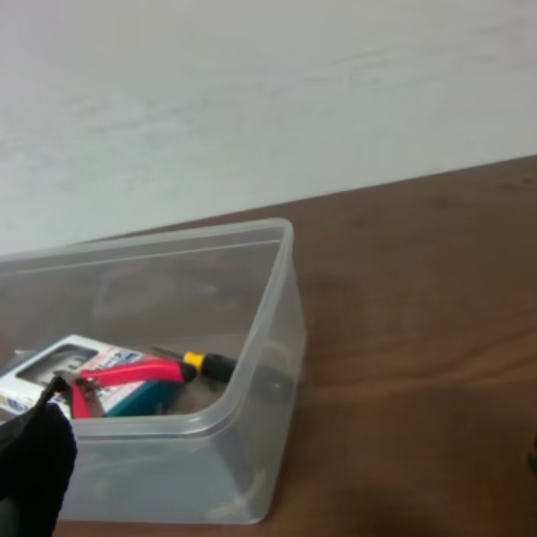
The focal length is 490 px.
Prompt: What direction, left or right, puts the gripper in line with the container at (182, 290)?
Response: left

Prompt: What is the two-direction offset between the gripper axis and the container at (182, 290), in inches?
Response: left by 4.0 / down by 4.6

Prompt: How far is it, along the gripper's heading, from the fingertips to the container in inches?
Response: 11.5

